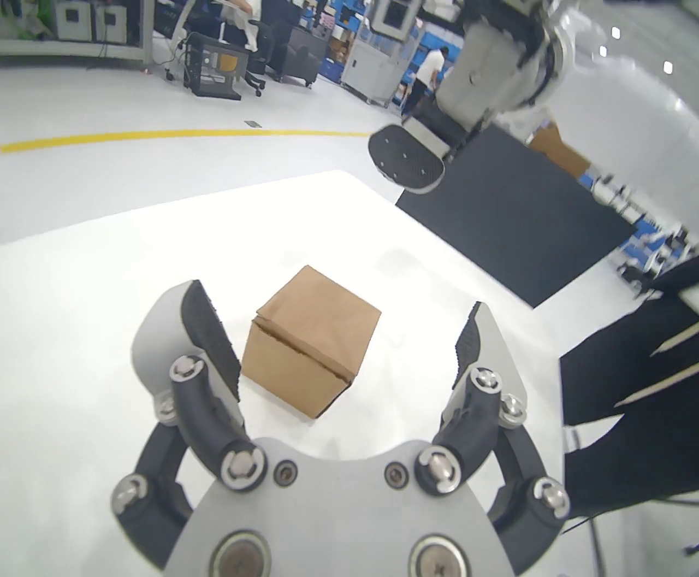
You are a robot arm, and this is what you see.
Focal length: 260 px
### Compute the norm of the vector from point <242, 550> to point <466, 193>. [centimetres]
116.6 centimetres

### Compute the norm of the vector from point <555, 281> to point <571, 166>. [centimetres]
40.9 centimetres

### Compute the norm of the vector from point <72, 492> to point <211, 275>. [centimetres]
20.8 centimetres

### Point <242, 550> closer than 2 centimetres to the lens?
no

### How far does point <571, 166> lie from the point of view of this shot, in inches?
33.1 inches

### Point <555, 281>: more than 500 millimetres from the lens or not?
yes

